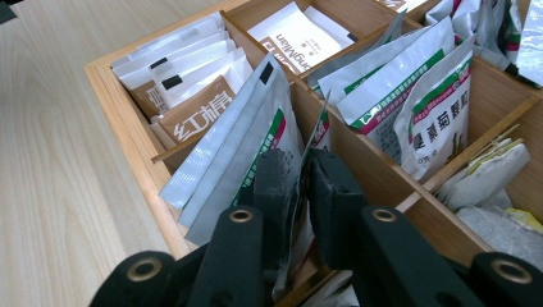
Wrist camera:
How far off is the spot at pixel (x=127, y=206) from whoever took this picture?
7.2 inches
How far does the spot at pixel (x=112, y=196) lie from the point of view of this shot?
7.4 inches
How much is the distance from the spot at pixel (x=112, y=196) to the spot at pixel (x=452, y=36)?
8.4 inches
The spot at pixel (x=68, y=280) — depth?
6.3 inches
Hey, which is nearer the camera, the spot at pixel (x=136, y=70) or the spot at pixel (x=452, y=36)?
the spot at pixel (x=452, y=36)
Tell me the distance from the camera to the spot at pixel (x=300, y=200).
3.7 inches
